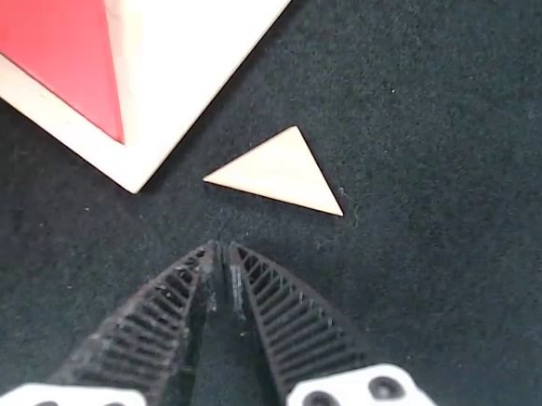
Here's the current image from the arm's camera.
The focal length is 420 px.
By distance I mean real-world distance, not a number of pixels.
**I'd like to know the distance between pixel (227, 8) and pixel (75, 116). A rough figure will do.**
0.06m

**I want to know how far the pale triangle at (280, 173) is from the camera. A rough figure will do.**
0.14m

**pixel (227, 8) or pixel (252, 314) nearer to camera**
Pixel (252, 314)

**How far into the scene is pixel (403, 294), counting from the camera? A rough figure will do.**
0.17m

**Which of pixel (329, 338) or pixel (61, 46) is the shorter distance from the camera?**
Pixel (329, 338)

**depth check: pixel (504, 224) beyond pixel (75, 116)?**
Yes

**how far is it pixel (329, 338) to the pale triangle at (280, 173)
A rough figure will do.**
0.06m

